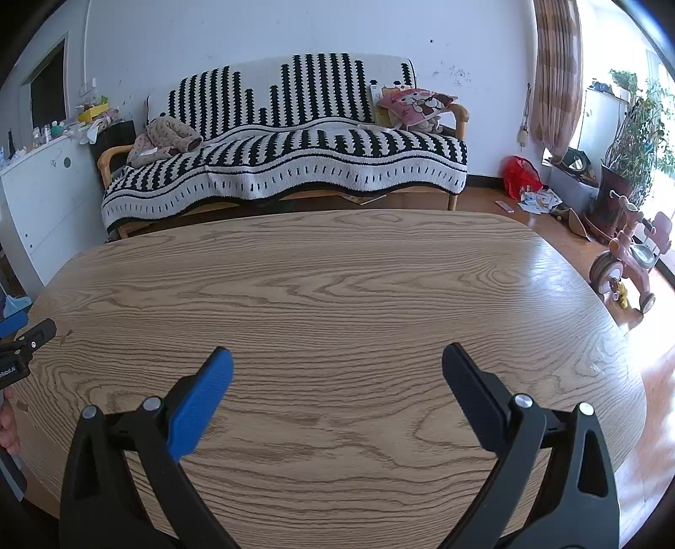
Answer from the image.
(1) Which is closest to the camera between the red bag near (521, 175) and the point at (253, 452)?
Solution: point at (253, 452)
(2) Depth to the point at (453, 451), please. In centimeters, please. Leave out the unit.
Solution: 15.9
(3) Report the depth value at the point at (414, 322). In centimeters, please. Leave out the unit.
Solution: 26.7
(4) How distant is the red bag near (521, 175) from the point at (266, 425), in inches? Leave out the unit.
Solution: 89.3
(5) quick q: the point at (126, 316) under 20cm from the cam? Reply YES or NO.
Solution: NO
